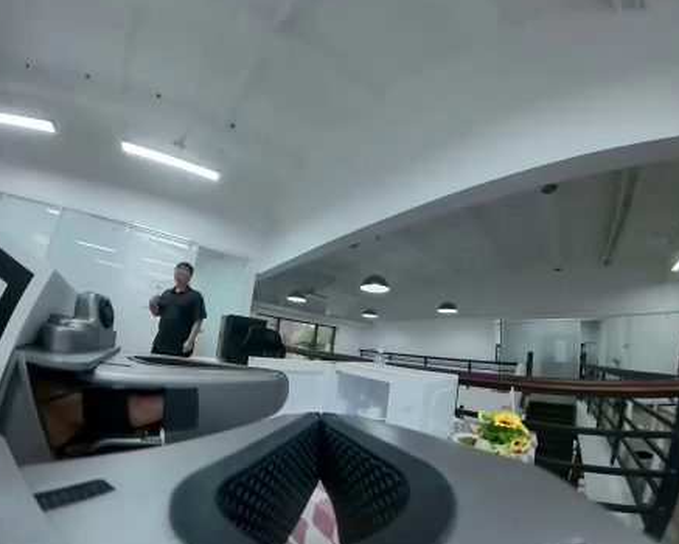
From the viewpoint of this photo, the point at [364, 190] is two hundred thirty-one centimetres away.
The point at [320, 328] lies at roughly six hundred eleven centimetres from the camera.
The depth of the point at [345, 90] is two hundred thirty-seven centimetres.
The point at [482, 196] lies at roughly one hundred forty-six centimetres from the camera.
The point at [358, 395] is at a depth of one hundred one centimetres.
The photo places the point at [272, 263] at a depth of three hundred sixty-three centimetres.
